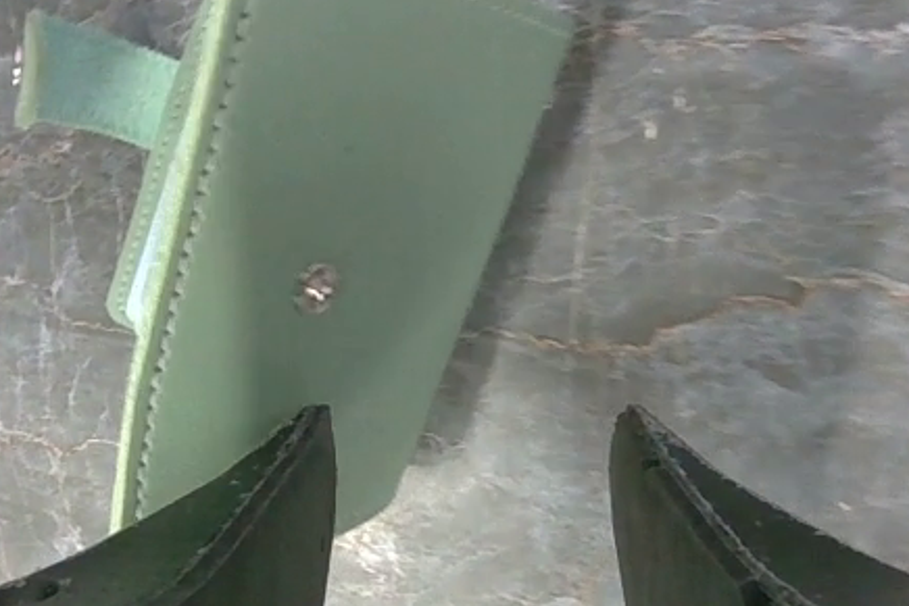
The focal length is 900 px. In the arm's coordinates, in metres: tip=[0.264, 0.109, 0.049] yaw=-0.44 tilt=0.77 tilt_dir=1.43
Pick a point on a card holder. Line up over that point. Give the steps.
Card holder: pixel (334, 121)
Where the gripper would land: (532, 368)
Offset right in the image ≈ -0.016 m
Offset up in the image ≈ 0.048 m
Image right, in the arm's axes = (cos(yaw), sin(yaw)) = (cos(-0.44), sin(-0.44)) = (0.905, -0.426)
Image up, in the arm's axes = (-sin(yaw), cos(yaw)) = (0.426, 0.905)
Move = offset right × image right + offset up × image up = -0.016 × (0.905, -0.426) + 0.048 × (0.426, 0.905) = (0.006, 0.050) m
Goal = tip + move = (0.264, 0.109) + (0.006, 0.050) = (0.270, 0.159) m
Length of the move = √(0.006² + 0.050²) = 0.050 m
Already lined up (within 0.02 m)? 0.050 ≥ 0.02, so no
